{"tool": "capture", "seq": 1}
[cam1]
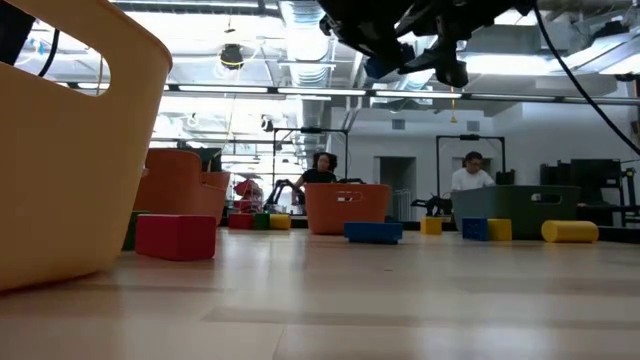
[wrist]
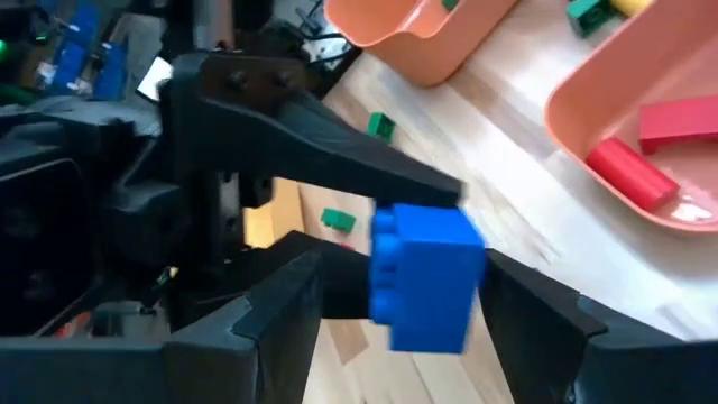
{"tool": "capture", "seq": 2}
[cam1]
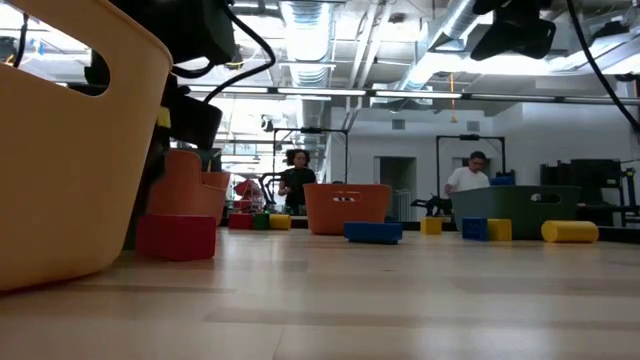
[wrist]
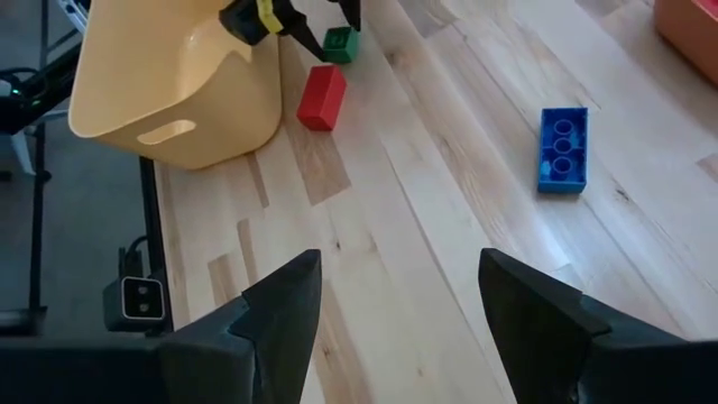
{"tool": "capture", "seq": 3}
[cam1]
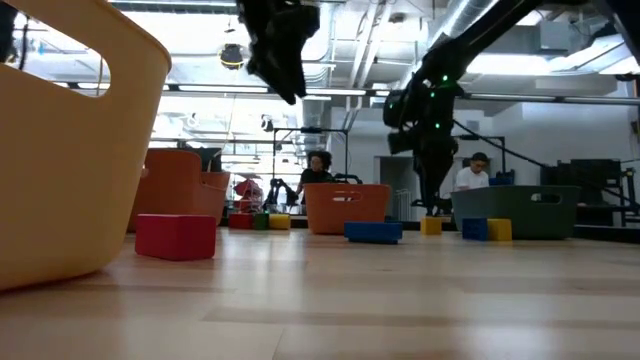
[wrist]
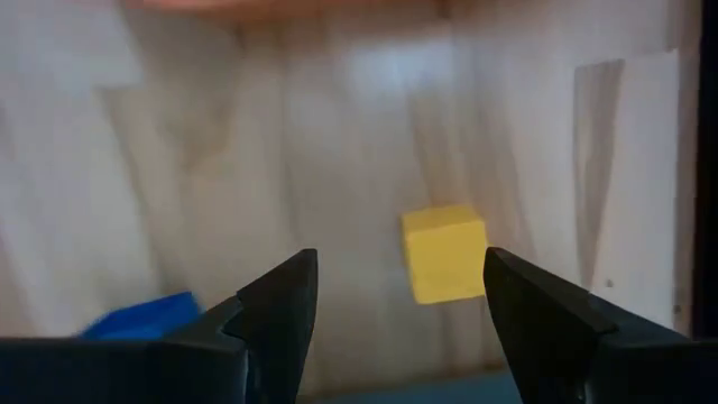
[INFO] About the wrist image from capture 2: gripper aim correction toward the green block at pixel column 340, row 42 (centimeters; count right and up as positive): [-4, 8]
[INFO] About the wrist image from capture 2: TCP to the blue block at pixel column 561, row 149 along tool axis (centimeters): 18
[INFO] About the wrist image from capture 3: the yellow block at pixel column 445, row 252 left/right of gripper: right
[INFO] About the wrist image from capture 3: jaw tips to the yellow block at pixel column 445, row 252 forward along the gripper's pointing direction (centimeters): 2
